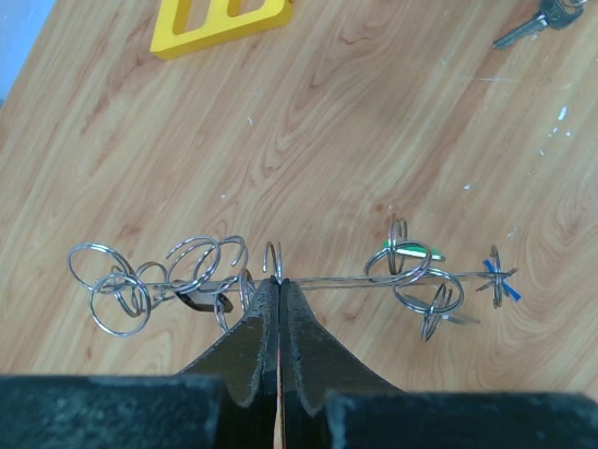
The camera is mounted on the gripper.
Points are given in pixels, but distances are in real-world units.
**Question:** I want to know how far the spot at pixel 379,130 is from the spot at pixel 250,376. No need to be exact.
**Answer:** Just about 29 centimeters.

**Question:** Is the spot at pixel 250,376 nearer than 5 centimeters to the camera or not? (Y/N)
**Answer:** N

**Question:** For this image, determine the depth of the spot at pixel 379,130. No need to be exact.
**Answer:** The camera is 34 centimeters from the spot at pixel 379,130.

